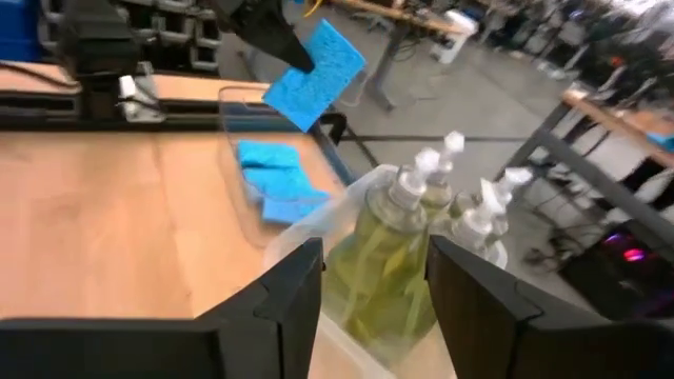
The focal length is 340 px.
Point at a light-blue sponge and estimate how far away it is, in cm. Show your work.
Position in the image: (302, 93)
Opposite edges: (286, 116), (345, 39)
Size in pixels = sqrt((345 - 286)**2 + (116 - 39)**2) = 97 px
Real size ~ 10.7 cm
Depth = focal length * real size / size in pixels = 340 * 10.7 / 97 = 37.5 cm
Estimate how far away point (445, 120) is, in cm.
333.3
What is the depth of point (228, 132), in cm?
62.1
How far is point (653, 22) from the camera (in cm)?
451.5
